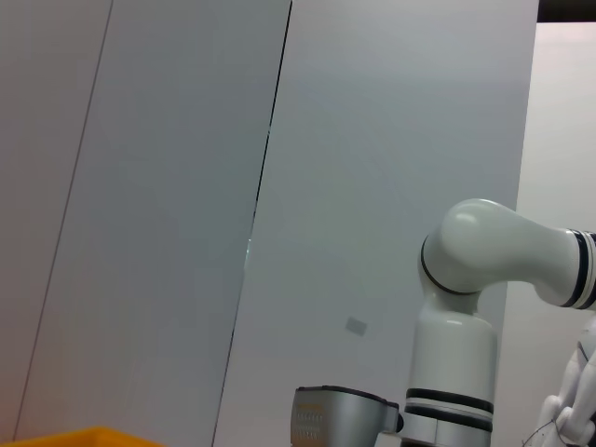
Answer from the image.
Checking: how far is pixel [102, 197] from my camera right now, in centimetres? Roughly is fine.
Its depth is about 60 centimetres.
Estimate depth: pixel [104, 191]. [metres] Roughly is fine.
Somewhere near 0.60 metres.
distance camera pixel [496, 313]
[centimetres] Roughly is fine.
Pixel [496, 313] sits about 79 centimetres away.
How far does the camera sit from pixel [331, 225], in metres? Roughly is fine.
The camera is 0.88 metres from pixel [331, 225].
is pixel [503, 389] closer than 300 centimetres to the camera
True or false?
true
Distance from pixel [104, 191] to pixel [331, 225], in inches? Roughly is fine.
Approximately 15 inches.
